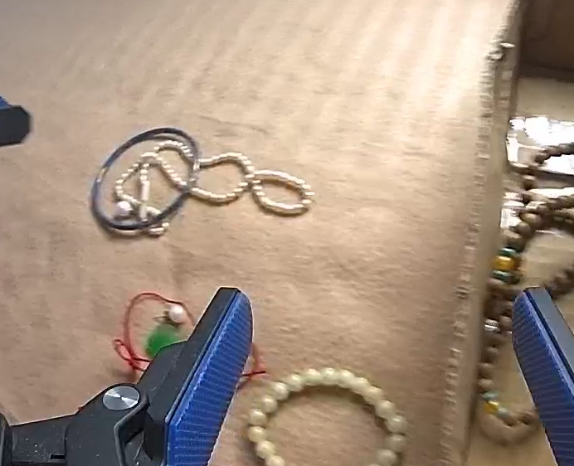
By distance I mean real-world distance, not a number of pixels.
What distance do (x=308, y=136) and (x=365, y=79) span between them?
0.052 metres

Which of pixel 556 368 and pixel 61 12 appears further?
pixel 61 12

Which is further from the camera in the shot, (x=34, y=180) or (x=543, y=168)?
(x=34, y=180)

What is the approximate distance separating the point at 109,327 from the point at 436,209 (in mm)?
174

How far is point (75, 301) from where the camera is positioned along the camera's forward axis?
0.849 feet

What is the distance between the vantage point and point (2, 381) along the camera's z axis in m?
0.246

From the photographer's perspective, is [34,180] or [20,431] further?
[34,180]

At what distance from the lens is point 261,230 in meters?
0.254

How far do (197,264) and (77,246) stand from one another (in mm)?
78

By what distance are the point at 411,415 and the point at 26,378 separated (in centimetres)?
19.6

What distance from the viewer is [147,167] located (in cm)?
29.0

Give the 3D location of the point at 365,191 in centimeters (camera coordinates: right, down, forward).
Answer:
(3.9, -2.1, 25.1)

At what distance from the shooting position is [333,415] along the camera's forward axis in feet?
0.671

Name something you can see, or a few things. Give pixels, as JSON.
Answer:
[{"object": "bangle", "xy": [144, 144]}, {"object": "necklace", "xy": [244, 186]}, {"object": "green pendant", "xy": [157, 335]}, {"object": "cream bead bracelet", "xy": [327, 430]}]

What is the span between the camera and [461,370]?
0.482 feet

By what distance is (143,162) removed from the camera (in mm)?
292

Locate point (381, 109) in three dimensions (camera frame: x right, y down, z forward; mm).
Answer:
(52, -69, 275)

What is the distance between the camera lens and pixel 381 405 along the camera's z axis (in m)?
0.198
